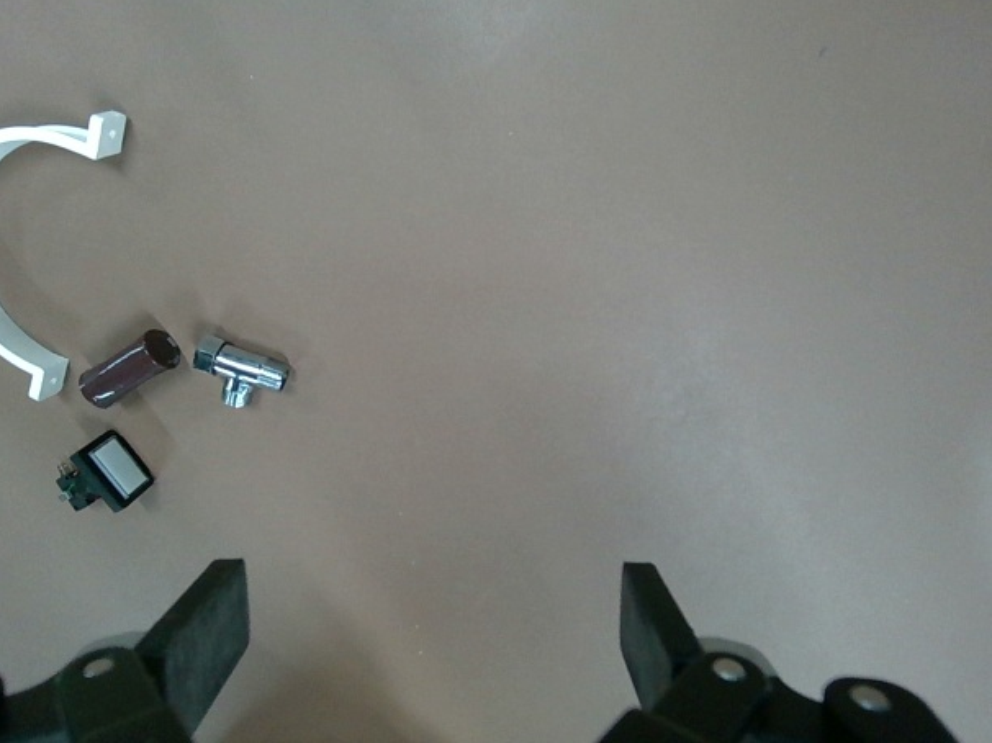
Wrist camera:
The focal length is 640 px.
L/R of the short brown tube w.r.t. gripper	left
remaining fingertip advance to the curved white clip	21.6 centimeters
sideways and up-down end effector shift to the curved white clip	left 20.7 centimeters; up 16.9 centimeters
Tool tip up/down in camera frame to the short brown tube	up
the short brown tube distance from lens	40.7 centimeters
